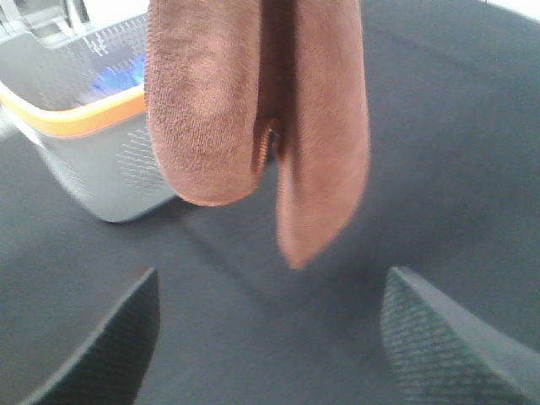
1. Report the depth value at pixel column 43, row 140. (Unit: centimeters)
47
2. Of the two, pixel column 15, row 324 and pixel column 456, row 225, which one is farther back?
pixel column 456, row 225
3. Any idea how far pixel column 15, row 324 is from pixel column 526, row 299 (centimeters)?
57
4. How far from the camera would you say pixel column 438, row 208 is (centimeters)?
57
